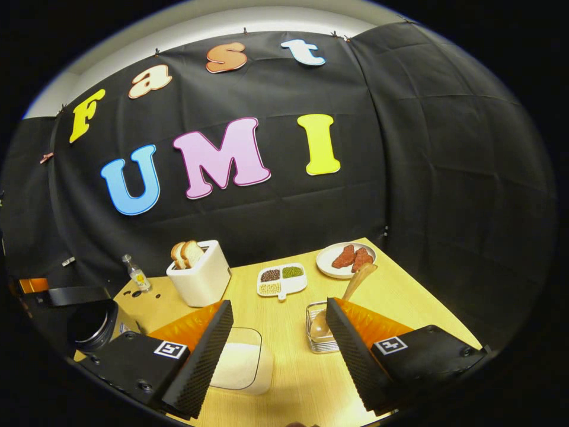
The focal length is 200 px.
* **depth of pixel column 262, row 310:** 45.5 centimeters
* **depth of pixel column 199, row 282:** 46.1 centimeters
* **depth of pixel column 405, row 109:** 68.5 centimeters
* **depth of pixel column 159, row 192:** 67.7 centimeters
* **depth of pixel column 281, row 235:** 83.5 centimeters
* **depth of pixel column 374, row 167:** 89.7 centimeters
